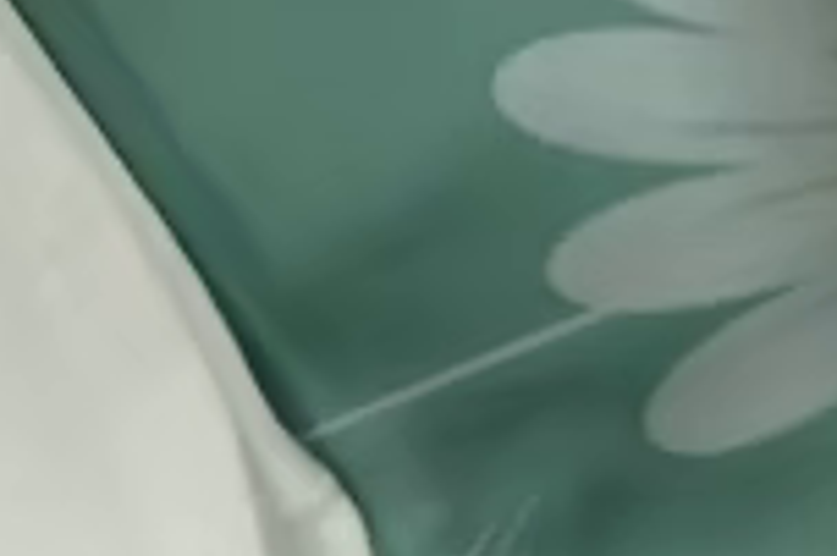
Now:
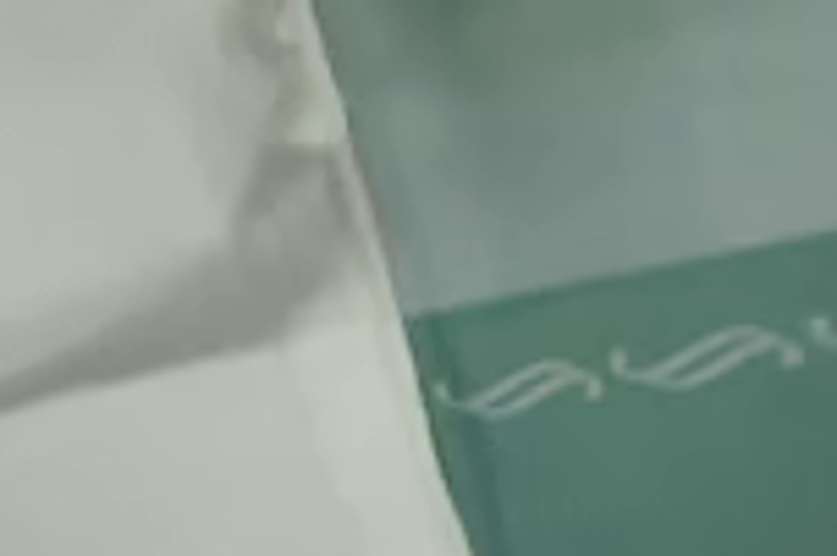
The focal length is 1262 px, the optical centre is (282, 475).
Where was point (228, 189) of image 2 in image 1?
out of view
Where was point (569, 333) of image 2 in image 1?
out of view
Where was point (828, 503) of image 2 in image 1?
out of view
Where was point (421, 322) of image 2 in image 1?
out of view
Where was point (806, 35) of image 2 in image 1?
out of view
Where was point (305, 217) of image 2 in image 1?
out of view
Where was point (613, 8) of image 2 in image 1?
out of view
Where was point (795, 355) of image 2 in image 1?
out of view
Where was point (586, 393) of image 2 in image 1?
out of view
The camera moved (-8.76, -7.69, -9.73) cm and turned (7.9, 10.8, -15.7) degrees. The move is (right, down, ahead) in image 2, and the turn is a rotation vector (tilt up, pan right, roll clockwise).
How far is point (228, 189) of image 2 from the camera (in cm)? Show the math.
Match in image 1: out of view, so can't triangulate
Depth: about 27.0 cm
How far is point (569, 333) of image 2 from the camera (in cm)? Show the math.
Match in image 1: out of view, so can't triangulate
Depth: about 24.7 cm
